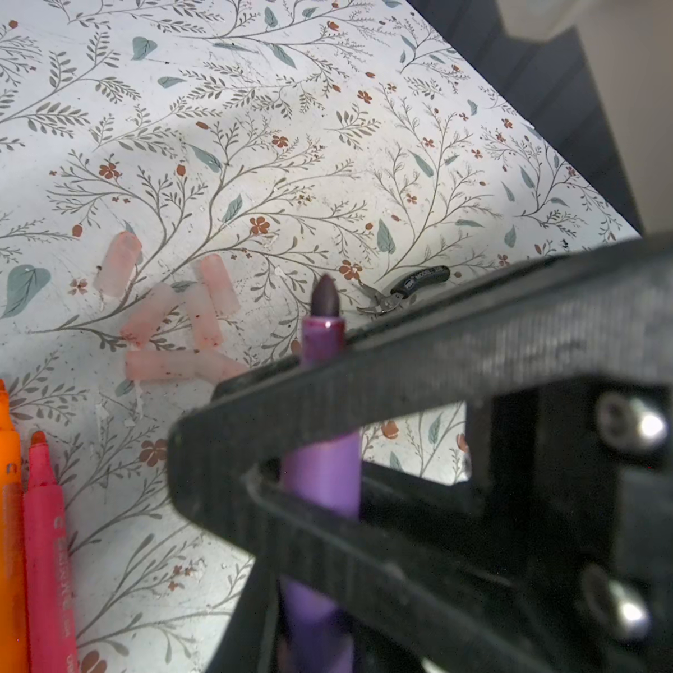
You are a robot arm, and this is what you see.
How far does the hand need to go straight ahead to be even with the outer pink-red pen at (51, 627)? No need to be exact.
around 2 centimetres
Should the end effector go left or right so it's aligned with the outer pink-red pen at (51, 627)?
left
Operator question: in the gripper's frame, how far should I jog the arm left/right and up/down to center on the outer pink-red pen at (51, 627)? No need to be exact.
10 centimetres to the left, 8 centimetres down
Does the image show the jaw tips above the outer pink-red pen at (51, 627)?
yes
